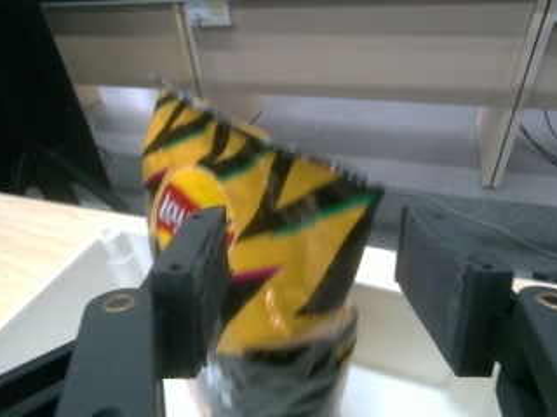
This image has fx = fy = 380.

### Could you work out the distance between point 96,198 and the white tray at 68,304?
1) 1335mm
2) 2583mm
1

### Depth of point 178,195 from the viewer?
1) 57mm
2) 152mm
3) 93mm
2

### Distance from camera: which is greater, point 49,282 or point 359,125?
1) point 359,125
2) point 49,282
1

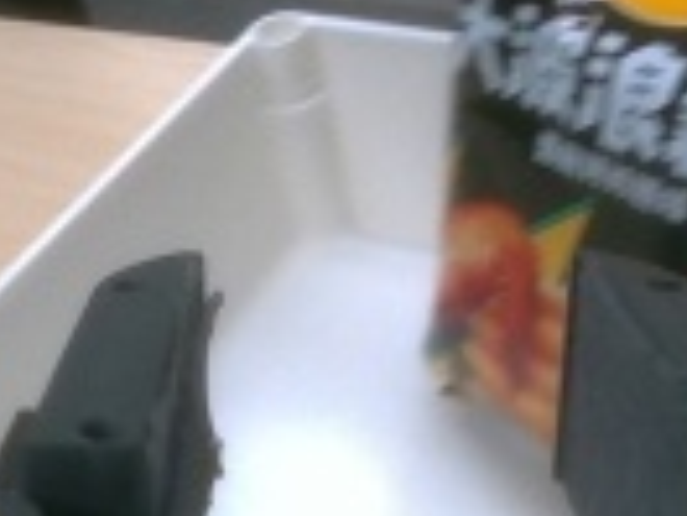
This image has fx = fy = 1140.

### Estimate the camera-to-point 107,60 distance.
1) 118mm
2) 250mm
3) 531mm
3

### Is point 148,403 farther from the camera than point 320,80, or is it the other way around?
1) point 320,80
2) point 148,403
1

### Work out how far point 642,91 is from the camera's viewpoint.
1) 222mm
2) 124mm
1

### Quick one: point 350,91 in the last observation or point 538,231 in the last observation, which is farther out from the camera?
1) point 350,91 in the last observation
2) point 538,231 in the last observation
1

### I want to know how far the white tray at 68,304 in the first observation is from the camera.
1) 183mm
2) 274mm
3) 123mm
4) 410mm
2

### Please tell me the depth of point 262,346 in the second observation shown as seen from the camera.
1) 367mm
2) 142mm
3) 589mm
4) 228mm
1

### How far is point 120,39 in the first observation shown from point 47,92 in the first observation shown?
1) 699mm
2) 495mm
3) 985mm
2

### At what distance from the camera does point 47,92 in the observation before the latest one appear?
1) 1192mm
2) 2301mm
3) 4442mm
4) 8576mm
1

